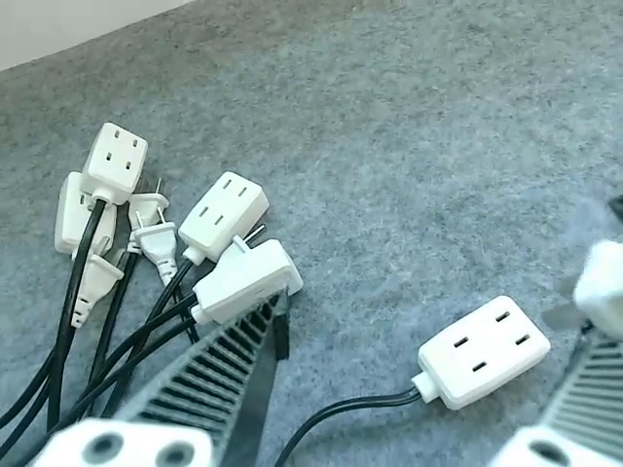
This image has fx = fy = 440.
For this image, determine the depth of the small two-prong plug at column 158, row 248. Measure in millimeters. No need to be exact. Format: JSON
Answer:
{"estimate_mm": 276}
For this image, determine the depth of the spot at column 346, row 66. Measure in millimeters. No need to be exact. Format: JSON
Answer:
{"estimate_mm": 358}
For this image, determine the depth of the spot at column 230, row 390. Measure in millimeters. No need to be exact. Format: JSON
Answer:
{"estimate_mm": 95}
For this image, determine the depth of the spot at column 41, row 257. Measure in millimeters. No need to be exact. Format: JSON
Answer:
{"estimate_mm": 310}
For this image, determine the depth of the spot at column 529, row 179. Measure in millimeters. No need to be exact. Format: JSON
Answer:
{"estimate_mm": 284}
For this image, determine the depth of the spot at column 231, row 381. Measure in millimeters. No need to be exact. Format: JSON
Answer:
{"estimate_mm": 97}
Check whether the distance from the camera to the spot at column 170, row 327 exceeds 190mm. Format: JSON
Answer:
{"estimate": true}
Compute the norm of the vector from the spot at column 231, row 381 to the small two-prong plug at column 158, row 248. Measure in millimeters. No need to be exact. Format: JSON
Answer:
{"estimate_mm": 197}
